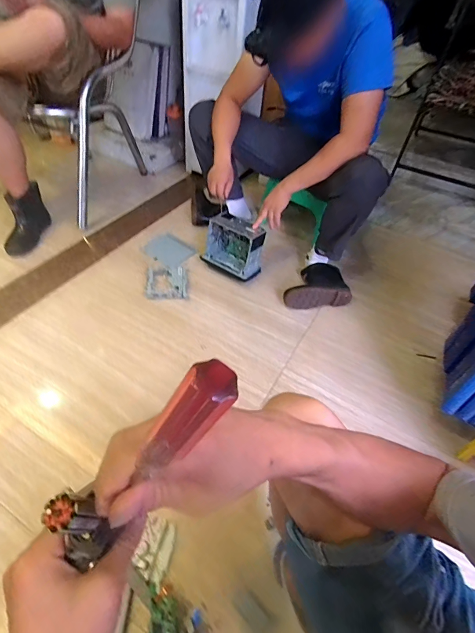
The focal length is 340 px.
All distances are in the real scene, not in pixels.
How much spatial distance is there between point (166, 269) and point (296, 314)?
0.478 meters

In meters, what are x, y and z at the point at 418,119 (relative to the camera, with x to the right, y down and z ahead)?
(0.702, -0.764, 1.323)

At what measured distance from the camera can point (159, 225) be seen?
145.1cm

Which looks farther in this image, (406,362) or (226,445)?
(406,362)

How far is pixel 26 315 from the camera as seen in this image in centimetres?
106.3

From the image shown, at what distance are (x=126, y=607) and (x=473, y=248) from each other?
4.915ft

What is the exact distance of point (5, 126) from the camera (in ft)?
3.413

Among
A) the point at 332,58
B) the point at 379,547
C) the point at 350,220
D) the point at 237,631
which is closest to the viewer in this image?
the point at 379,547

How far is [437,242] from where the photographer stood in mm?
1336

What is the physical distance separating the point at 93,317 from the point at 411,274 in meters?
1.169

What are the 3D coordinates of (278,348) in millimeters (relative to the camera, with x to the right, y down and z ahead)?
(126, 98, 1046)

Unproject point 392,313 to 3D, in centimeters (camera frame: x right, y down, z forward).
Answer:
(52.5, -1.1, 115.5)

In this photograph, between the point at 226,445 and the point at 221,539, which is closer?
the point at 226,445

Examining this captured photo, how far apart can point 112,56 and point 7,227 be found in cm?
76.2

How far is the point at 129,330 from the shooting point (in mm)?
1030

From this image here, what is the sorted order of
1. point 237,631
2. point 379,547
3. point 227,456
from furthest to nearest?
1. point 237,631
2. point 379,547
3. point 227,456

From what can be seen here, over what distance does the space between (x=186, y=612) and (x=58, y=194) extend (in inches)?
60.17

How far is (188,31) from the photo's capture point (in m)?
1.255

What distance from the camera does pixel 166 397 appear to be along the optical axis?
0.896 meters

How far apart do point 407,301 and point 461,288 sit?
0.250 meters

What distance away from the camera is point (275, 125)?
4.025ft

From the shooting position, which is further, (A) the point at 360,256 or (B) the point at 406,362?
(A) the point at 360,256

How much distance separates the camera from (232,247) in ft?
4.054
